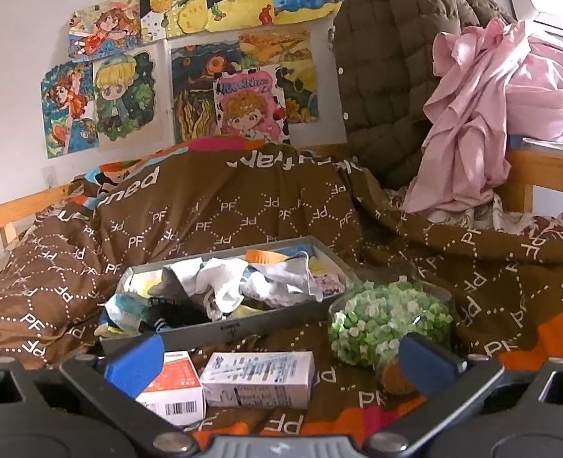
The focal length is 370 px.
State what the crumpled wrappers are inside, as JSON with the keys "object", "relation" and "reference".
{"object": "crumpled wrappers", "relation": "in", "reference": "grey box"}

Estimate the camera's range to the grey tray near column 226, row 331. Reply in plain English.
The depth at the grey tray near column 226, row 331 is 43.3 cm.

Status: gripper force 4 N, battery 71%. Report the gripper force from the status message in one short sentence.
The gripper force is 4 N.

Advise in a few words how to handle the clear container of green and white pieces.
Keep upright and grip gently.

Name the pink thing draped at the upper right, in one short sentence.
It is a crumpled piece of pink fabric.

